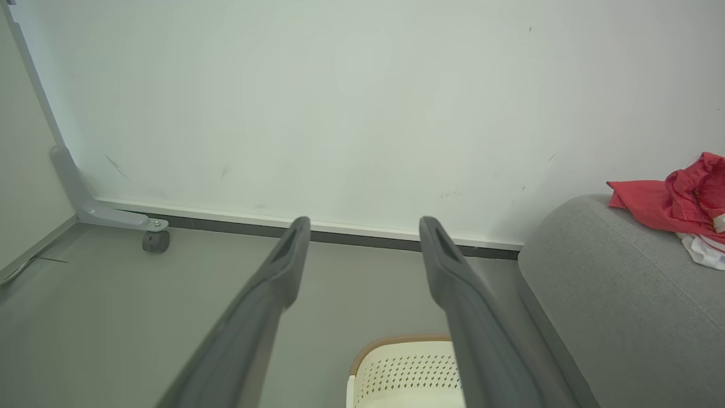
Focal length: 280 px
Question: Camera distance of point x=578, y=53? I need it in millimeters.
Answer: 522

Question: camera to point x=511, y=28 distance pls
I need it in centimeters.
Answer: 49.6

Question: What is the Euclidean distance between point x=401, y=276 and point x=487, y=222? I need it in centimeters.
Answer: 28.2

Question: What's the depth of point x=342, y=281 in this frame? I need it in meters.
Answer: 0.679

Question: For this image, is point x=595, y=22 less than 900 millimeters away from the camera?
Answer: yes

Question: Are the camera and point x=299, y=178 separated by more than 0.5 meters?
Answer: yes

